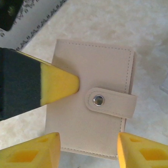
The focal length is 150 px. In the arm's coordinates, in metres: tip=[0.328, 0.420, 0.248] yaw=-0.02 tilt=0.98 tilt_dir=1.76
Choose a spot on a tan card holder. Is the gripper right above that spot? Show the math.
Tan card holder: pixel (91, 116)
Going straight down, the gripper lands at: (104, 147)
Offset right in the picture ≈ -0.008 m
Offset up in the picture ≈ 0.026 m
Picture right, in the arm's axes = (cos(yaw), sin(yaw)) = (cos(-0.02), sin(-0.02)) = (1.000, -0.020)
Picture up, in the arm's axes = (-sin(yaw), cos(yaw)) = (0.020, 1.000)
Move = offset right × picture right + offset up × picture up = -0.008 × (1.000, -0.020) + 0.026 × (0.020, 1.000) = (-0.007, 0.026) m
Target = tip + move = (0.328, 0.420) + (-0.007, 0.026) = (0.321, 0.446) m
Distance to move = √((-0.007)² + 0.026²) = 0.027 m
Lined up (within 0.02 m)? 0.027 ≥ 0.02, so no
